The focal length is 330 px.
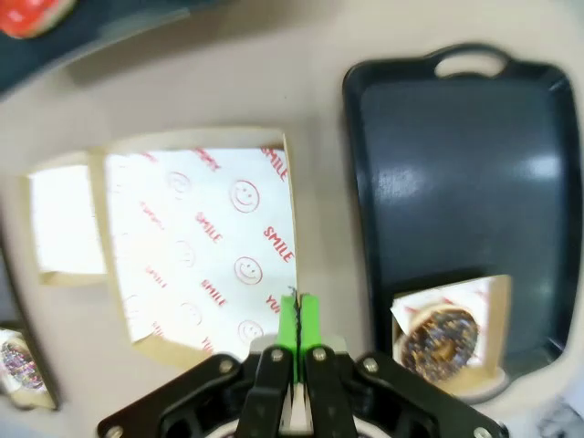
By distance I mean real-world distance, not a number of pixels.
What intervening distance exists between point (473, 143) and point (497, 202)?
0.231ft

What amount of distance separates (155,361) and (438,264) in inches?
14.11

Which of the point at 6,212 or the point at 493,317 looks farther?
the point at 6,212

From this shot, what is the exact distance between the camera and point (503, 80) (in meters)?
0.287

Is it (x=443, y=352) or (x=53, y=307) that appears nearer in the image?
(x=443, y=352)

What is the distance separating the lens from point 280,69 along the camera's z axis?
0.302 metres

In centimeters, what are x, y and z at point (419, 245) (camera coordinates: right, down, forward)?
(13.1, 2.0, 32.6)

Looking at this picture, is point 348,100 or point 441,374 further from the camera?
point 441,374

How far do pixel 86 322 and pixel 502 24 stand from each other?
0.640m

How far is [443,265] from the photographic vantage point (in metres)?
0.329

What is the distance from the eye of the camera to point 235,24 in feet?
0.960

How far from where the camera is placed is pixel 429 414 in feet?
0.239

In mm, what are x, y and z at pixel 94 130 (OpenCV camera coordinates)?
(-226, -109, 319)

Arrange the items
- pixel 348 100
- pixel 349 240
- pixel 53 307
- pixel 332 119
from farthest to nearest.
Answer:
pixel 53 307, pixel 349 240, pixel 332 119, pixel 348 100

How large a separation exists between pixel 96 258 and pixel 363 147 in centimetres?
32.7

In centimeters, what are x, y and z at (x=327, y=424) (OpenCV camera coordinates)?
(0.8, 4.9, 7.1)

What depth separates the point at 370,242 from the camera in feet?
1.023

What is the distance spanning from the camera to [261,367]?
96 mm

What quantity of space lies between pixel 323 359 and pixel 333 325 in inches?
10.43

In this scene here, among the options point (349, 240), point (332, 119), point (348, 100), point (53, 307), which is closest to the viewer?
point (348, 100)

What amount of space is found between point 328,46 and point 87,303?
0.417 m

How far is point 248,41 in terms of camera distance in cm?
29.6

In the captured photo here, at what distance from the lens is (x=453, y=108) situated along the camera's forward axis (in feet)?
0.975
